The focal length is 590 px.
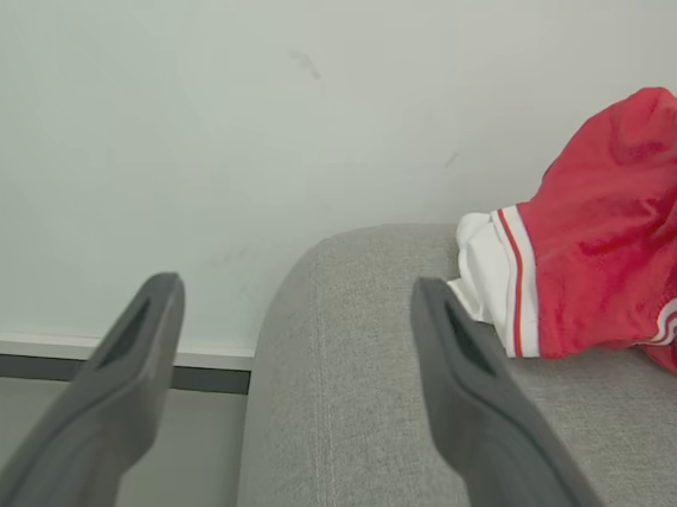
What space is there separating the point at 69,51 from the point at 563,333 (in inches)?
19.26

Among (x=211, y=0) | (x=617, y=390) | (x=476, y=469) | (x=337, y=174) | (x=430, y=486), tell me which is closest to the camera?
(x=476, y=469)

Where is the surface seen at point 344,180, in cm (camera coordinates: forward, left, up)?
(60.5, -0.4, 7.6)

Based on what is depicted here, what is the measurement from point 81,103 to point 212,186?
0.152 m

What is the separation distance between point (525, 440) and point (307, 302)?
33.5 cm

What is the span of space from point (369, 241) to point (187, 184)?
9.54 inches

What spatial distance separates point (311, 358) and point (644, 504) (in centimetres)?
18.8

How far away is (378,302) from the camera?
14.68 inches

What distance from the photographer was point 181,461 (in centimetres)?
65.1

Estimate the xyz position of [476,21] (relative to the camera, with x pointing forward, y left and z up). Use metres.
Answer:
(0.532, -0.125, 0.213)

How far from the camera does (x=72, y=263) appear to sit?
63.7 centimetres

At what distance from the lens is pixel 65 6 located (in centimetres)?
50.1

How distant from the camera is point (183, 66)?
1.758 ft

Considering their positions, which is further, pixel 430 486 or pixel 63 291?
pixel 63 291

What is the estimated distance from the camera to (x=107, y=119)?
55.7 centimetres

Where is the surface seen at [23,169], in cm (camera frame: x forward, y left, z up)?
(57.8, 33.1, 8.8)

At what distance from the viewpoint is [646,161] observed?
1.064 ft

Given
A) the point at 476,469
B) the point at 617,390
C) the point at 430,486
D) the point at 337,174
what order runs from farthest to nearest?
the point at 337,174, the point at 617,390, the point at 430,486, the point at 476,469

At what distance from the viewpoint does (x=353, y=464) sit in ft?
0.895

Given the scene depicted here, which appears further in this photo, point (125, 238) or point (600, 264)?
point (125, 238)

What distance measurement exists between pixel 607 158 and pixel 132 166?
1.452 ft

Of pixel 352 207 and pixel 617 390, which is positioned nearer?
pixel 617 390

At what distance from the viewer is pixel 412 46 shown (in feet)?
1.774
